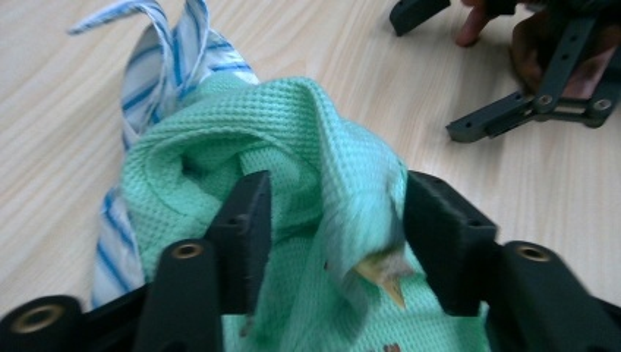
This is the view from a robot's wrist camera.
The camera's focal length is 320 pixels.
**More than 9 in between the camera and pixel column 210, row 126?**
no

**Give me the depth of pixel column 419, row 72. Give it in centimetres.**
22

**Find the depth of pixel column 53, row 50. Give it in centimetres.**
17

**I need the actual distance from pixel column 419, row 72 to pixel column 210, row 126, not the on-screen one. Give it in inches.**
7

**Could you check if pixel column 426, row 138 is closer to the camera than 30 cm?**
yes

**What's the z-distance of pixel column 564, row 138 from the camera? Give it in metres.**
0.22

